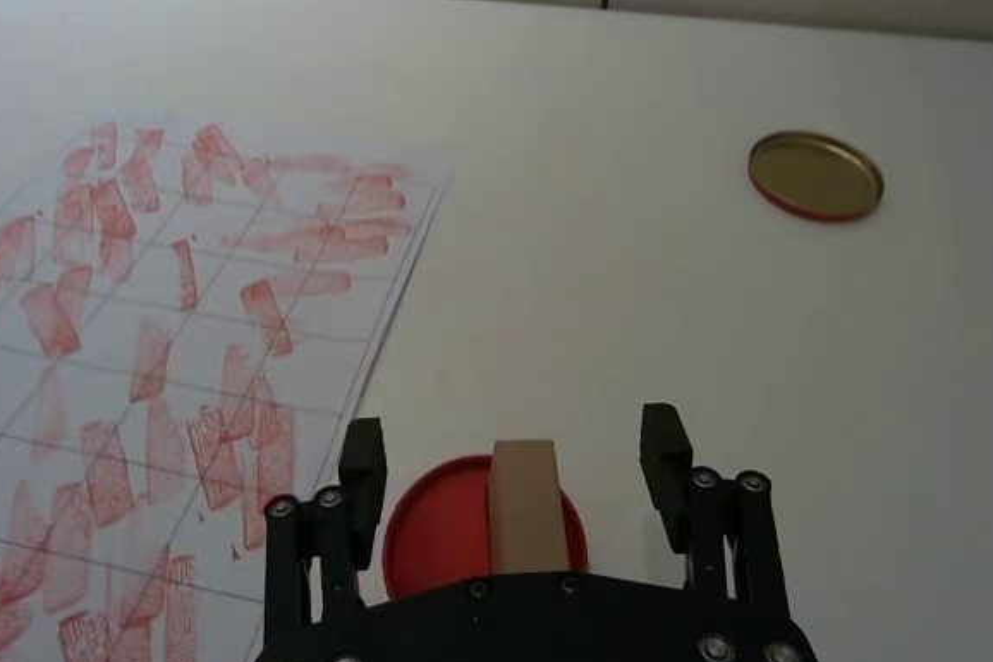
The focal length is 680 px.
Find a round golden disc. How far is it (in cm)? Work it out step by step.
Location: (818, 177)
Endpoints: (751, 151), (878, 202)
Size in pixels = sqrt((878 - 751)^2 + (202 - 151)^2) = 137 px
Real size: about 6.3 cm
Distance from the camera = focal length * real size / size in pixels = 680 * 6.3 / 137 = 31.3 cm
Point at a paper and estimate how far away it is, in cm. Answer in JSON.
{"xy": [170, 310], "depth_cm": 28.2}
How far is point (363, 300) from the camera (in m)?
0.286
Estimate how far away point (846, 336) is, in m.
0.278
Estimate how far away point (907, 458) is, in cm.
24.5
